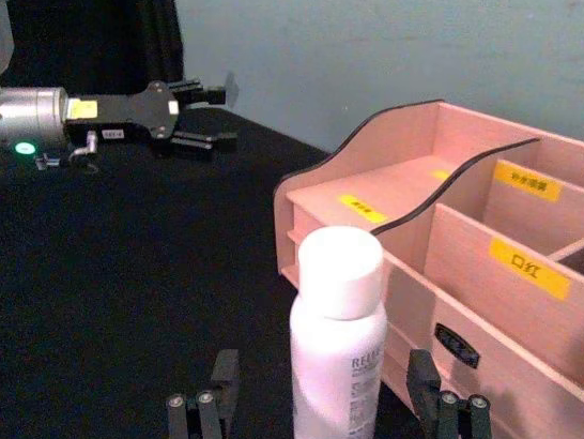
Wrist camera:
Compare the depth of the point at column 349, row 176 and the point at column 547, row 335. Which is farther?
Answer:
point at column 349, row 176
Compare the depth of the point at column 195, row 331 and the point at column 503, row 418. Which is farther?
Answer:
point at column 195, row 331
Compare the depth of the point at column 97, row 261 and the point at column 122, row 402. Which is farther?
Answer:
point at column 97, row 261
If I'm looking through this camera, how far away is the point at column 164, row 428? (in metres) Number only.
Answer:
0.262
Compute the norm of the vector from the point at column 195, row 331 to the point at column 503, row 418. (in metres) Number only.
Answer:
0.226
